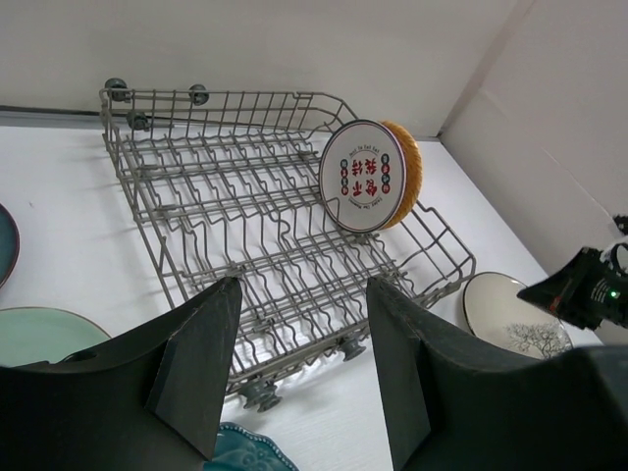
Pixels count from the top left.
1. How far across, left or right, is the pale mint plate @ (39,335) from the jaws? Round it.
Left: 27 cm.
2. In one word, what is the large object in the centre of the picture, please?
Rack
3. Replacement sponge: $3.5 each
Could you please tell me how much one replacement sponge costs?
$3.5 each
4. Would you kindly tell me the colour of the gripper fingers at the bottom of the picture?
The gripper fingers are black.
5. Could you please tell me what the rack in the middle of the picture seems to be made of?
It seems to be made of metal wire.
